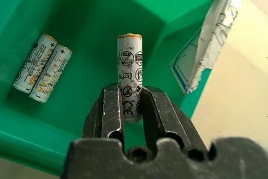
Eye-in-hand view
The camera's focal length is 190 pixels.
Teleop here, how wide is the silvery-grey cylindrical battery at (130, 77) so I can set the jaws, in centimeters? Maybe 1.3 centimeters.
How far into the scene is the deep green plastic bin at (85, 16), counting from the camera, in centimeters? Depth: 17.9 centimeters.
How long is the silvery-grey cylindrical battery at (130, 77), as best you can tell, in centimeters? Approximately 4.6 centimeters.
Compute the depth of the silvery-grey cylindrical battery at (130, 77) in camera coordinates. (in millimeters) About 97 millimeters.
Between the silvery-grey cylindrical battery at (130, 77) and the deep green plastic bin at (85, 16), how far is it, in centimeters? Approximately 10.9 centimeters.
